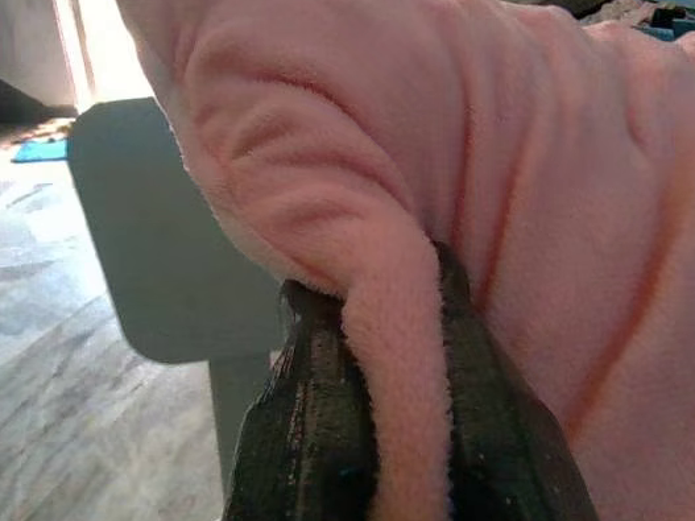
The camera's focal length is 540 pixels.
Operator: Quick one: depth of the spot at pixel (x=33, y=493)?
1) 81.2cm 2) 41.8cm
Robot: 1
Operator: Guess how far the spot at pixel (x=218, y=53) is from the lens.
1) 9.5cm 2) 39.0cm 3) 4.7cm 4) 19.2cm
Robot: 1
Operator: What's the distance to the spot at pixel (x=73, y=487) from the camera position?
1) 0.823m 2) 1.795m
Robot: 1
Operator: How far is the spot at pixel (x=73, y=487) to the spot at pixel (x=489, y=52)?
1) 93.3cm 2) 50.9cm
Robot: 1
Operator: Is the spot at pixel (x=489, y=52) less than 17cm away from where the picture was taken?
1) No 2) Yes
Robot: 2
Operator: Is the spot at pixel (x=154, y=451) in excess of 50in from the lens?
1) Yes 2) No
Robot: 2
